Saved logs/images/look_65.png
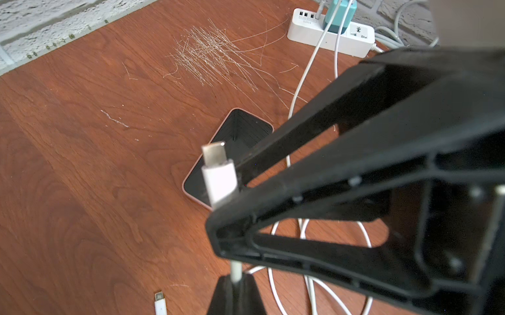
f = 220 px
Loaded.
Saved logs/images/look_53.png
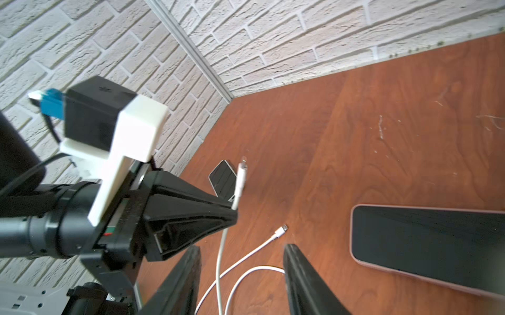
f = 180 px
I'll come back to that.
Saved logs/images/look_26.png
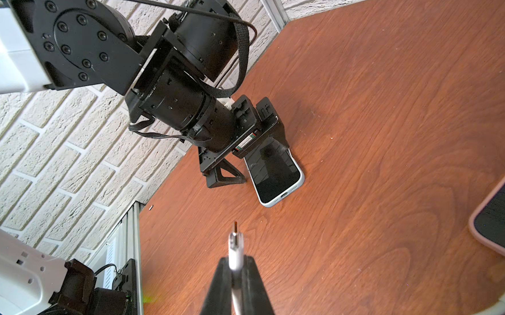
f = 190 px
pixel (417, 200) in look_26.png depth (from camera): 19.3 cm
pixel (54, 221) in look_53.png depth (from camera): 14.0 cm
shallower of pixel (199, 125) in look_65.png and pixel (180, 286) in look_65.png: pixel (180, 286) in look_65.png
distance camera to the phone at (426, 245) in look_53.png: 19.7 cm
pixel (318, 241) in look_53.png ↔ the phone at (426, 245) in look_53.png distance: 11.9 cm
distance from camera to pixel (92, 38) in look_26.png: 13.7 cm
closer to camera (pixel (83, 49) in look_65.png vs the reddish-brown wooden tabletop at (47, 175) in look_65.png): the reddish-brown wooden tabletop at (47, 175) in look_65.png
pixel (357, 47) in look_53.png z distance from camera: 43.1 cm
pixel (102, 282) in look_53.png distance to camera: 12.7 cm
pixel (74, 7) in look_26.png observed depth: 12.9 cm
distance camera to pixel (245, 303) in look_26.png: 6.7 cm
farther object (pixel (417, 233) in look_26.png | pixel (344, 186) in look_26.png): pixel (344, 186) in look_26.png
